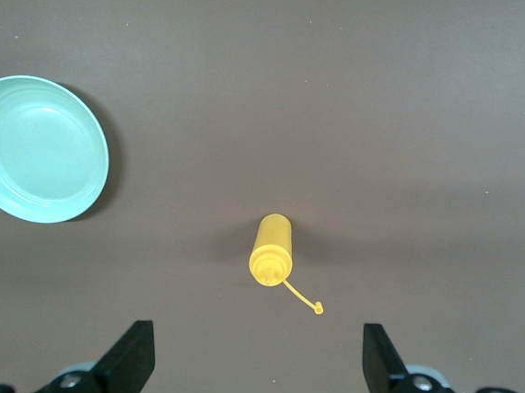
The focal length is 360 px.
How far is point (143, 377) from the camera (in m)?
0.14
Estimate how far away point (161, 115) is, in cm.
48.7
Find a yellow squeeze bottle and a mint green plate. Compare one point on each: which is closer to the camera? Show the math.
Yellow squeeze bottle: at (271, 259), depth ≈ 37.7 cm
Mint green plate: at (48, 153), depth ≈ 49.7 cm
Compare the depths: 37.7 < 49.7
Closer to the camera: yellow squeeze bottle
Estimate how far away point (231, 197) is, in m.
0.52
